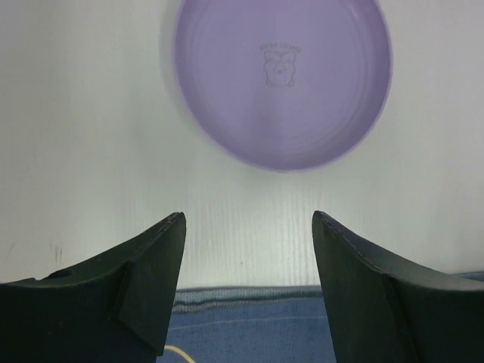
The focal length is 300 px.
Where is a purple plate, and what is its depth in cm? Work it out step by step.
Pixel: (284, 79)
Endpoints: (180, 85), (389, 85)
Size in pixels = 389 - 180 = 209 px
Real size ≈ 19.8 cm
Depth = focal length * real size / size in pixels = 300 * 19.8 / 209 = 28.4 cm
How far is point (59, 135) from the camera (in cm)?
25.3
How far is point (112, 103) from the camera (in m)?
0.26
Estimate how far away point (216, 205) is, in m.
0.28
